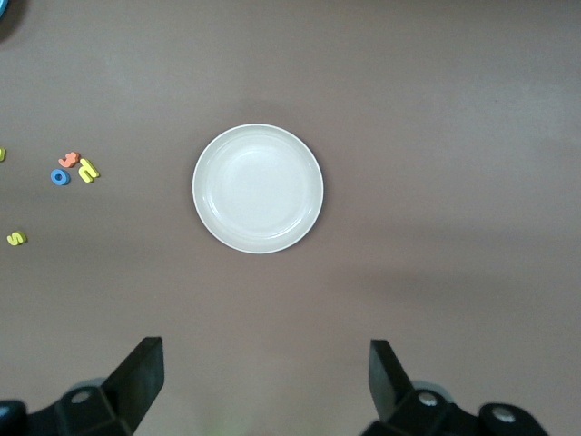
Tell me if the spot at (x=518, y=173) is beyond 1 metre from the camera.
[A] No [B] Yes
A
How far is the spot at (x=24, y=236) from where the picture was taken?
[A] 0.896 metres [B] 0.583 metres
B
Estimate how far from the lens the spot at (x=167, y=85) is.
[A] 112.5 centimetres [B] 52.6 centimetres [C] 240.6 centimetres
B
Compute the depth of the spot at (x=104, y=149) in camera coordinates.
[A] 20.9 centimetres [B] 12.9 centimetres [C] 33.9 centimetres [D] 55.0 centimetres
D
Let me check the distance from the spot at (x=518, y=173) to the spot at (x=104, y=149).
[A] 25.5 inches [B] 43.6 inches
A
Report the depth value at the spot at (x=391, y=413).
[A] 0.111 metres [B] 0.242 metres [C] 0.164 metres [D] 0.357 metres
A
